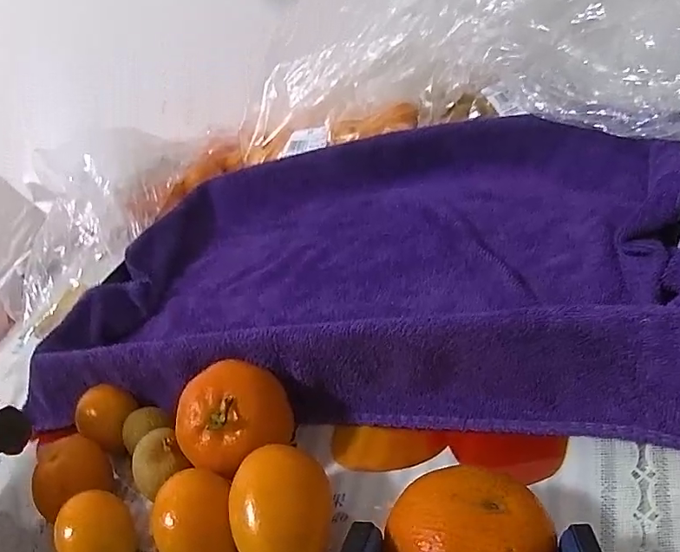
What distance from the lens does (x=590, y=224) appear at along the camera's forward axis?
0.232 metres

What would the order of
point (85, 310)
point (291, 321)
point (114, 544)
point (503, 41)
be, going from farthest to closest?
1. point (503, 41)
2. point (85, 310)
3. point (291, 321)
4. point (114, 544)

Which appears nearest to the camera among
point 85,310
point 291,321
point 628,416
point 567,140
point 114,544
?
point 628,416

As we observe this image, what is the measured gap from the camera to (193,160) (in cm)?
50.3

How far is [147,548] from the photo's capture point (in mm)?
174

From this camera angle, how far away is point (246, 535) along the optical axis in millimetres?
136

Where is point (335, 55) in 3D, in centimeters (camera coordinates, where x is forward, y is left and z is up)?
(46.1, 1.4, 20.1)

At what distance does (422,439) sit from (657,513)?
0.080 m

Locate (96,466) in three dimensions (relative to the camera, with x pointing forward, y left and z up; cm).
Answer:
(20.0, 10.7, -7.2)

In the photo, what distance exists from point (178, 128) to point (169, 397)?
48.8cm

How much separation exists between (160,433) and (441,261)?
0.145 metres

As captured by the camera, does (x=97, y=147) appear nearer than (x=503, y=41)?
No

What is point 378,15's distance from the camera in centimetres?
43.5

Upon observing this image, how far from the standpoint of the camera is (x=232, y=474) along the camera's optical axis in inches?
6.47

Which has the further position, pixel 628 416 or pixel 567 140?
pixel 567 140

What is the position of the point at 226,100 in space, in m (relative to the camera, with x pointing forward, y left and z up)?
(0.583, 0.135, 0.203)

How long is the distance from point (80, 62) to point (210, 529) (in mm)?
672

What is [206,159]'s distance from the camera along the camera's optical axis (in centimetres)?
51.4

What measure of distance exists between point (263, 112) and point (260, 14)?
0.124 m

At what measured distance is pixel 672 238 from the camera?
19.1 centimetres

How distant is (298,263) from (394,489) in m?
0.165

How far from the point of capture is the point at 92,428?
8.60 inches

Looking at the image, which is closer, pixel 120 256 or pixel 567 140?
pixel 567 140
